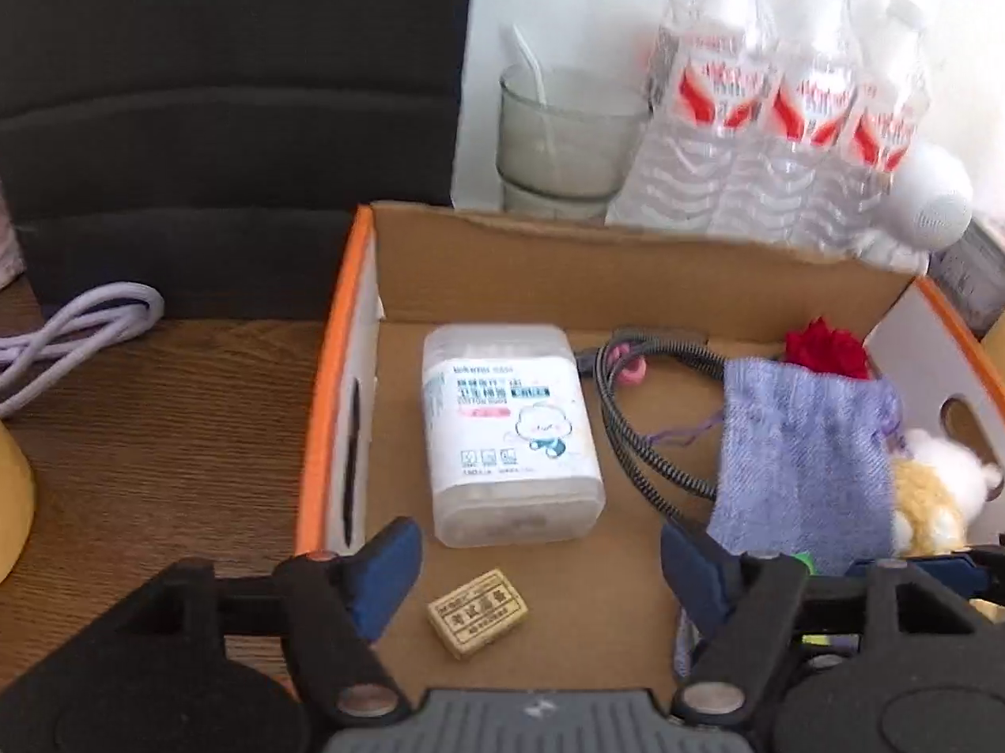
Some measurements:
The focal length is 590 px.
If air were blown at the purple pouch from the photo's middle outward, which way would the purple pouch be pushed, left or right?
A. left
B. right
B
Suppose another picture is butted against this photo's right edge. Is the plush toy nearer that shared border than the opposite edge?
A. yes
B. no
A
Suppose the image were accidentally flipped left-to-right. On which side of centre would the black paper bag at column 230, row 52 then be, right or left?
A. left
B. right
B
